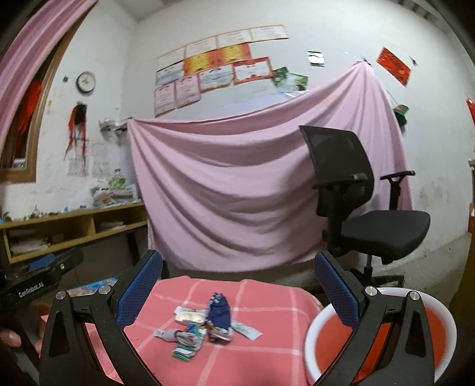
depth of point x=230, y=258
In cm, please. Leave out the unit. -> 104.9
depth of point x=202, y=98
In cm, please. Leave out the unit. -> 112.9
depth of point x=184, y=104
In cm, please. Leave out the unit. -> 116.0
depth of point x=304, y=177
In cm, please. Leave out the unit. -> 96.0
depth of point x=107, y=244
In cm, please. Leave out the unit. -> 109.0
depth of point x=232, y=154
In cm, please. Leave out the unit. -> 105.8
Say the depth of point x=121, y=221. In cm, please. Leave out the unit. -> 105.2
